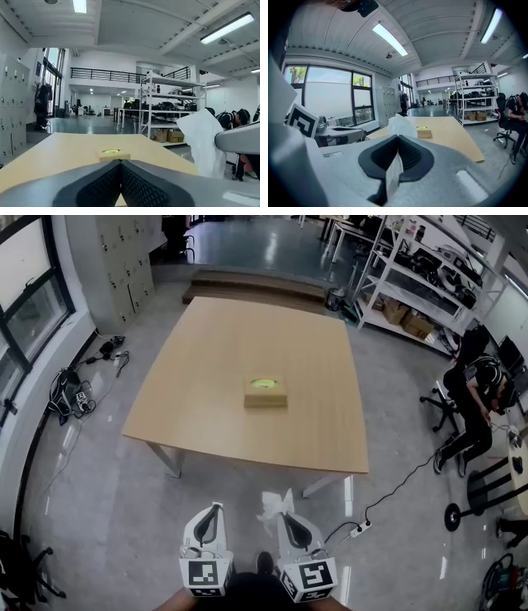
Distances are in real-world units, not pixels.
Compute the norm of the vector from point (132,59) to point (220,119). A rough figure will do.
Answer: 4.3 m.
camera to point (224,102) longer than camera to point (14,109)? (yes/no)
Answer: Yes.
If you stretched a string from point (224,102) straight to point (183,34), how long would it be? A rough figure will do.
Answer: 4.5 m.
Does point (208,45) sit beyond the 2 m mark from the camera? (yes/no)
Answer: Yes.
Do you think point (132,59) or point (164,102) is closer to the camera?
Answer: Point (164,102).
